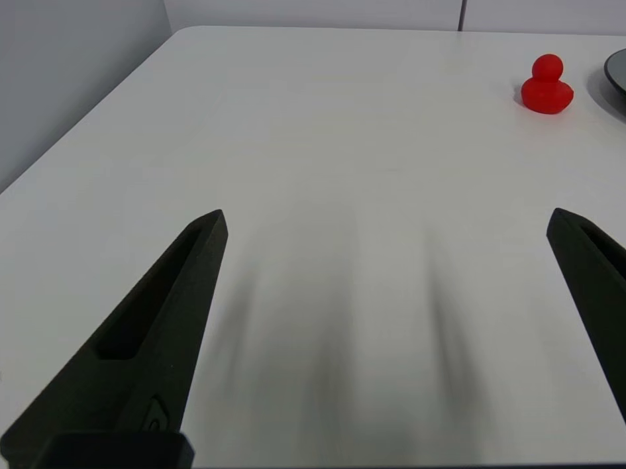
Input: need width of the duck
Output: Roughly 4.2 centimeters.
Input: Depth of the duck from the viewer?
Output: Maybe 38.2 centimeters.
